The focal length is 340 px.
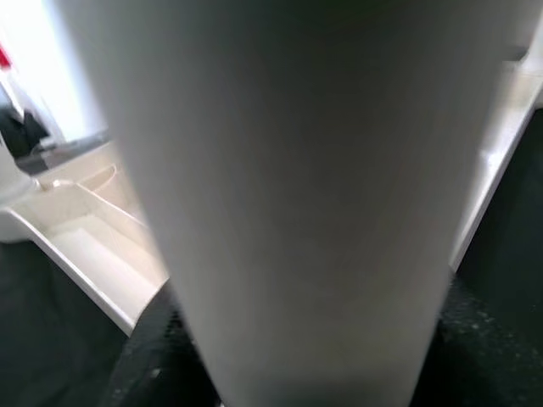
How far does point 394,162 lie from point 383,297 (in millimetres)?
23

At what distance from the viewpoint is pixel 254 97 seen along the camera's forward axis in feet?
0.14

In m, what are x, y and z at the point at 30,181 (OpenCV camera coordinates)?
(-0.241, -0.019, 0.347)

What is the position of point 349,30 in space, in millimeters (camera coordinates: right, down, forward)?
(9, -20, 40)

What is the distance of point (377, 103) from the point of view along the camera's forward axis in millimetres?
43

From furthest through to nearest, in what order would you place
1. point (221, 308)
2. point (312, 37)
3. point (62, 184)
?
point (62, 184) → point (221, 308) → point (312, 37)

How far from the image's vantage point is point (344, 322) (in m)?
0.06

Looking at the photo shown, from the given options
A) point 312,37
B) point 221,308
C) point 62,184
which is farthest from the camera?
point 62,184

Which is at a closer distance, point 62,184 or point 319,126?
point 319,126

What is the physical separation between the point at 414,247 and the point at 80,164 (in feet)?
1.30

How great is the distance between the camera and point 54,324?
10.33 inches

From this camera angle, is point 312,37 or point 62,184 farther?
point 62,184

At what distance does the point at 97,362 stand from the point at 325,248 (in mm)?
244

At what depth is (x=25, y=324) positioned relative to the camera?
0.874 feet

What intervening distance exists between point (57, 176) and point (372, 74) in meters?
0.40

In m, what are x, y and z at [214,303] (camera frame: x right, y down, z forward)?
(-0.010, 0.019, 0.061)

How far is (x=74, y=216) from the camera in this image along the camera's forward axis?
13.46 inches

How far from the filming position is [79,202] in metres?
0.35

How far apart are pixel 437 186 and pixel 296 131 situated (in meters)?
0.02

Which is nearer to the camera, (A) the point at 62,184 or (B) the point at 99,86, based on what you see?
(B) the point at 99,86

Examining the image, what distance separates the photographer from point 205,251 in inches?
2.23

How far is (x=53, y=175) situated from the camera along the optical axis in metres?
0.36
